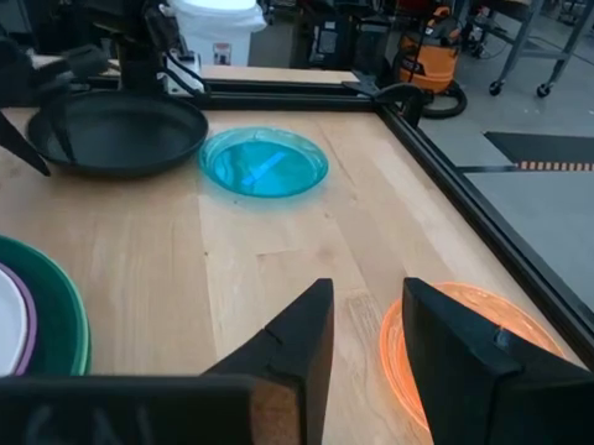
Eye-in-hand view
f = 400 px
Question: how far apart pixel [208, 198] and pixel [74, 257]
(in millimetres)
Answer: Somewhere around 137mm.

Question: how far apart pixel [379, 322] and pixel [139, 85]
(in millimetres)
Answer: Somewhere around 439mm.

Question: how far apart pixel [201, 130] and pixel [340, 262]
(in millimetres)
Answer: Somewhere around 245mm.

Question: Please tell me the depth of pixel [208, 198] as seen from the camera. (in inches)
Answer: 17in.

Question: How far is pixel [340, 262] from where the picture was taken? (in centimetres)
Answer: Maybe 38cm.

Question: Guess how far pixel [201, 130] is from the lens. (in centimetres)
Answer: Maybe 50cm.

